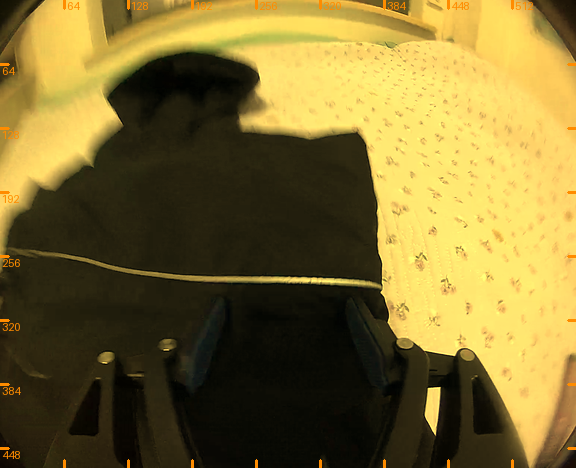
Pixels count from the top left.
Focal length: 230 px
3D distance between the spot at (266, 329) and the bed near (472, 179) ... 390 mm
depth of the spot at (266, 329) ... 129 mm
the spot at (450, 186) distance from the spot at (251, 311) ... 331 mm
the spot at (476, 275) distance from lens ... 198 mm
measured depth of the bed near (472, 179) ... 285 mm
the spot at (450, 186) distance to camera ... 279 mm
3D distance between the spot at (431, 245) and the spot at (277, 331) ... 202 mm
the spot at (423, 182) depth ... 285 mm
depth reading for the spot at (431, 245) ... 225 mm
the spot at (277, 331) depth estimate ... 128 mm
